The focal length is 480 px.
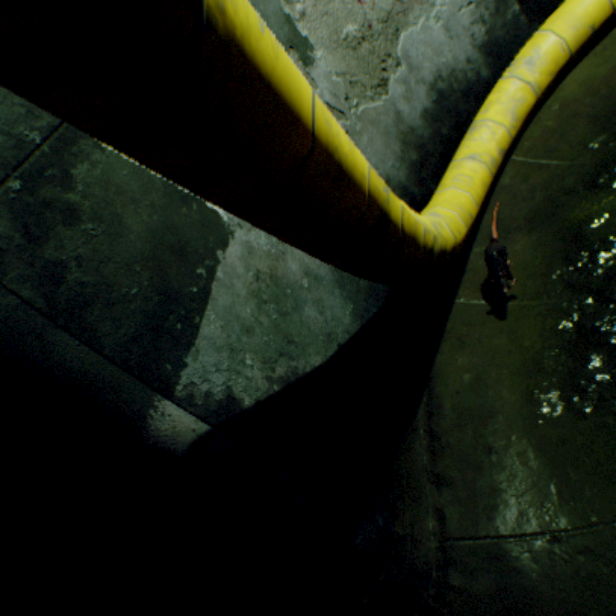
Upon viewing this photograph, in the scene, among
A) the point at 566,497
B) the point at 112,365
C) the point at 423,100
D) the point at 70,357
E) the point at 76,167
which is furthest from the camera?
the point at 423,100

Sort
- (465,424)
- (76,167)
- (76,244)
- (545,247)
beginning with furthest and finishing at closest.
1. (545,247)
2. (465,424)
3. (76,167)
4. (76,244)

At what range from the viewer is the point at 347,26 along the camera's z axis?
418cm

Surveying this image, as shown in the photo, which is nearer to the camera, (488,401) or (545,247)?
(488,401)

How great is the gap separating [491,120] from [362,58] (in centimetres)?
127

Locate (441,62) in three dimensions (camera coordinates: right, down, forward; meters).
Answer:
(1.17, -2.14, 4.70)

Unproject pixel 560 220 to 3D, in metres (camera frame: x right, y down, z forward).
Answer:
(2.02, -0.67, 4.13)

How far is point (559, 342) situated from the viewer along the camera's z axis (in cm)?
340

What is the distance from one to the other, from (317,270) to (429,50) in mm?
2506

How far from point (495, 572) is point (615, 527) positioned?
0.64m

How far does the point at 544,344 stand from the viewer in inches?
136

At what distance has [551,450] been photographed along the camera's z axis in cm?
291

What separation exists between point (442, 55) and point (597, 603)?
4.38 m

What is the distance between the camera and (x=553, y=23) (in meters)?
4.72

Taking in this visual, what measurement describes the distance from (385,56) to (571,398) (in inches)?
124

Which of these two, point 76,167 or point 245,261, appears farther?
point 245,261

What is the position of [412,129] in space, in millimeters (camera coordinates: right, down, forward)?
(912, -1546, 4587)

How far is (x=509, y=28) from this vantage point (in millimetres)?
4896

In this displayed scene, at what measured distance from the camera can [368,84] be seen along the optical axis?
4.31 metres

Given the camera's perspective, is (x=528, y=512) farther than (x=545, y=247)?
No

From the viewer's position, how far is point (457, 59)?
4.77 metres

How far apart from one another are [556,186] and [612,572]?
314 centimetres

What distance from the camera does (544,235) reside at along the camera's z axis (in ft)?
13.5
